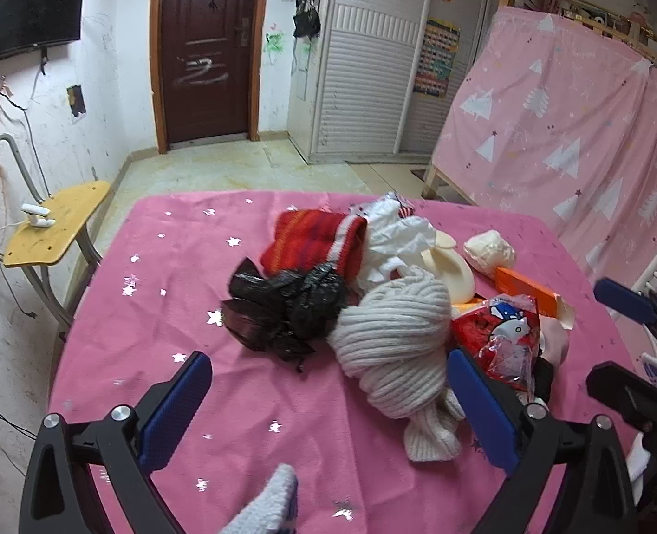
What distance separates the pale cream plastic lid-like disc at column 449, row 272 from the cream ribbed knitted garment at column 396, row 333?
About 8.8 centimetres.
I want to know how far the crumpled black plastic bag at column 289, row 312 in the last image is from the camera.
About 16.2 centimetres.
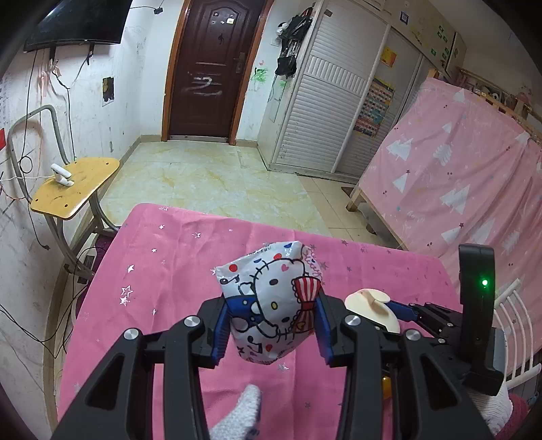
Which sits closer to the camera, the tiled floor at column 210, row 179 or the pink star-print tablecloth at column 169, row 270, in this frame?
The pink star-print tablecloth.
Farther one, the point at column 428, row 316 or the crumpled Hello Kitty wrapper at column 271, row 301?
The point at column 428, row 316.
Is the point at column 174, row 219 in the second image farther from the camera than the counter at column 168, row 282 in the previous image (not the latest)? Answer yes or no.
Yes.
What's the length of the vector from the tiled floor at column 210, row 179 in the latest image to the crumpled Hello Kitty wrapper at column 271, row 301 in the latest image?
About 174.8 centimetres.
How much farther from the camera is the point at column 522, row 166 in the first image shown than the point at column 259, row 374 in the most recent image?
101.6 centimetres.
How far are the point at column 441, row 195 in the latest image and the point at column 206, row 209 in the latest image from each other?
About 166.0 centimetres.
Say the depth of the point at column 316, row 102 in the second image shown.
About 161.9 centimetres.
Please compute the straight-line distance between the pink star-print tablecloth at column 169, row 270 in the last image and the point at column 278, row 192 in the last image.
About 167.1 centimetres.
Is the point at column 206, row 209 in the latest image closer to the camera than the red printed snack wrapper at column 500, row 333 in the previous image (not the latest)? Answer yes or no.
No.
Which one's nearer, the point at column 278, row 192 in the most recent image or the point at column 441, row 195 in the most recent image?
The point at column 441, row 195 in the most recent image.
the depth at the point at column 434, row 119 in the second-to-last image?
About 212.2 centimetres.
